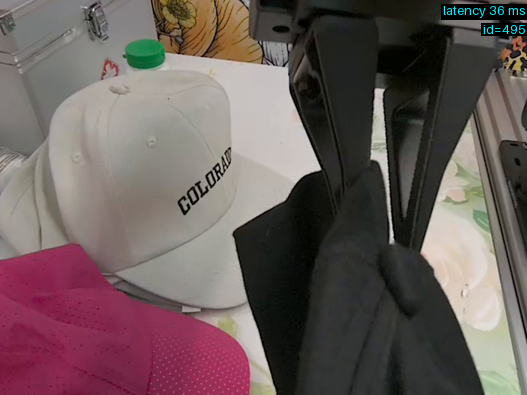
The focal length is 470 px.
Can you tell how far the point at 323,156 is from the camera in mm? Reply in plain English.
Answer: Roughly 180 millimeters from the viewpoint.
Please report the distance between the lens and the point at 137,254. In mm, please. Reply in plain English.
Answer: Maybe 420 millimeters.
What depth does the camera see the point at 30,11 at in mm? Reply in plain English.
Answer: Around 496 millimeters.
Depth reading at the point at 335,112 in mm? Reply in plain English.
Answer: 160 millimeters, roughly.
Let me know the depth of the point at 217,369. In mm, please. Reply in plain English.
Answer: Looks like 350 millimeters.
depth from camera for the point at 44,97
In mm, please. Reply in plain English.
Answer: It's 529 millimeters away.
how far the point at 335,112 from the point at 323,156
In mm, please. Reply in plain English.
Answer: Somewhere around 23 millimeters.
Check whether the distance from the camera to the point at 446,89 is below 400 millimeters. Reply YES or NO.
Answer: YES
